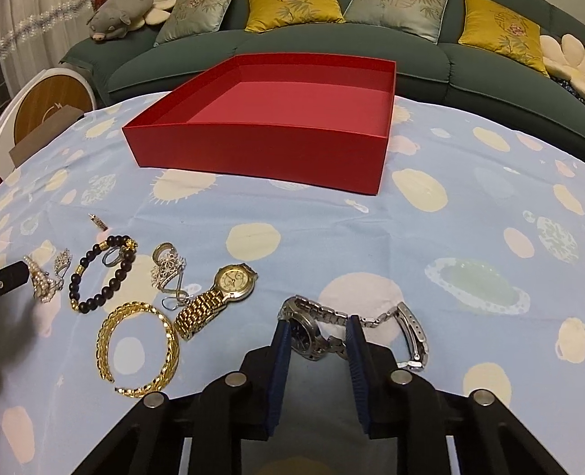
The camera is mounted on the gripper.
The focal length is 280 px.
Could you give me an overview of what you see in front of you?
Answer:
I see a table with a spotted covering, with watches, bracelets and other jewellery laid out on it and a red box behind them. My dark gripper fingers are by a silver-coloured watch. In the background there is a dark green sofa with cushions and some soft toys.
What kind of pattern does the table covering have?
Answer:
It has pale cream and whitish oval spots scattered over a light blue-grey background.
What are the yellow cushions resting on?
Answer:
They are resting on the dark green sofa behind the table.
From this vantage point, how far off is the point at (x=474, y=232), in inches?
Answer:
6.6
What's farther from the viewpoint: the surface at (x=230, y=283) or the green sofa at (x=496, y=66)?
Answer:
green sofa at (x=496, y=66)
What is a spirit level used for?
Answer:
A spirit level is used to check whether a surface is perfectly horizontal or vertical.
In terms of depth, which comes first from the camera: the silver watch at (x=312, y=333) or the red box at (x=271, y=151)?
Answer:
silver watch
